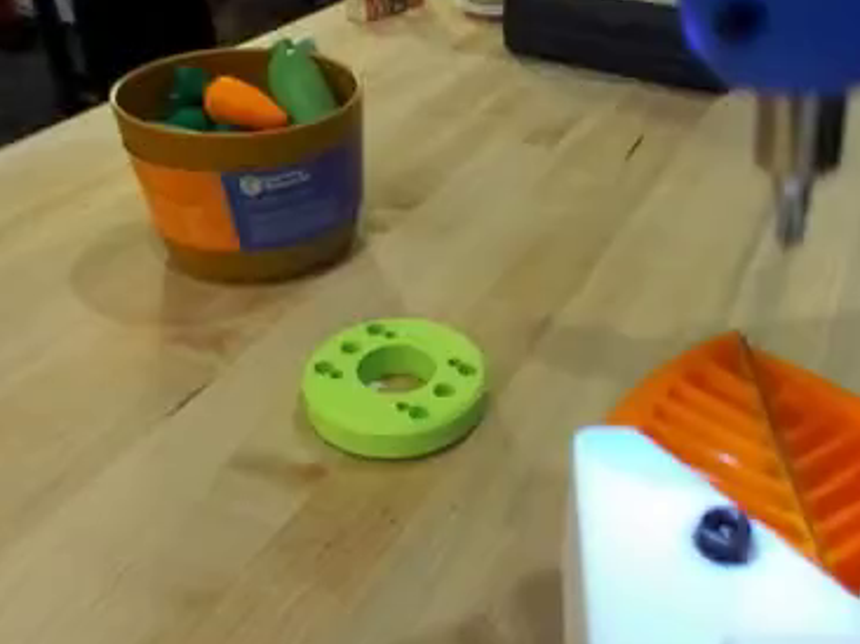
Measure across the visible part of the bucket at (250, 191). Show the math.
Real size ≈ 12.2 cm
Opposite edges: (132, 165), (360, 165)
Size in pixels = 360 - 132 = 228 px
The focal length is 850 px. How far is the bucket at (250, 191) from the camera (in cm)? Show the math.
Distance from the camera = focal length · real size / size in pixels = 850 · 12.2 / 228 = 45.5 cm
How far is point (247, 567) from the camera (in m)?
0.345
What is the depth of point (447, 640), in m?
0.322
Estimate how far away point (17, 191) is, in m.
0.593
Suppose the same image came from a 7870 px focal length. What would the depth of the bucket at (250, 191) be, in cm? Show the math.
Distance from the camera = focal length · real size / size in pixels = 7870 · 12.2 / 228 = 421.1 cm
